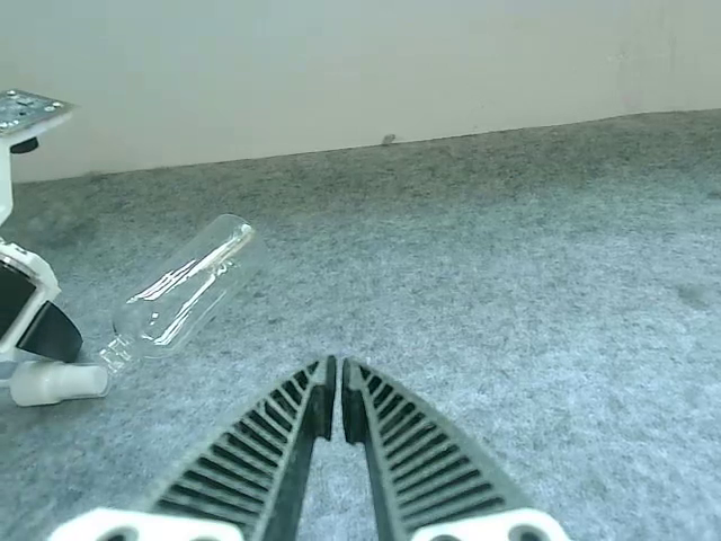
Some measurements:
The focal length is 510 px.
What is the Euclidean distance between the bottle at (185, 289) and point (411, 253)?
14.6 cm.
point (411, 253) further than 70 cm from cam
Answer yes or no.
No.
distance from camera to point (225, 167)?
44.6 cm.
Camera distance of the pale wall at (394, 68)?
40.7 cm.
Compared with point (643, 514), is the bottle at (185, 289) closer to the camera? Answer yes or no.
No.
